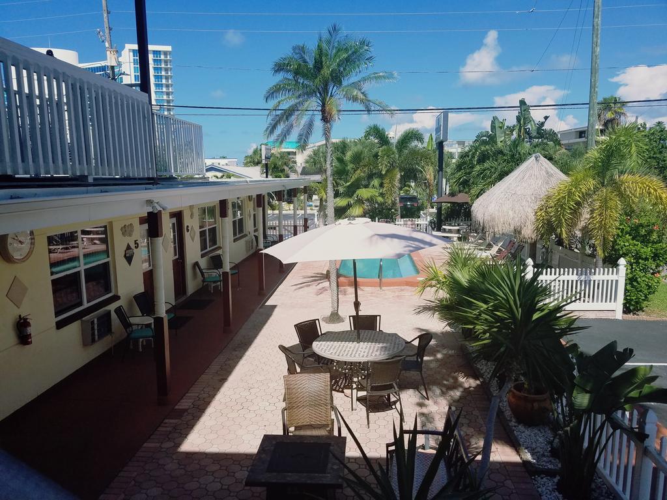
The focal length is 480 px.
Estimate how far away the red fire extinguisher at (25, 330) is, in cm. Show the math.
Endpoints: (22, 314), (24, 345)
Actual size ≈ 39.1 cm
Apparent size = √((24 - 22)² + (345 - 314)²) = 31 px
Depth = focal length · actual size / apparent size = 480 · 39.1 / 31 = 605.4 cm
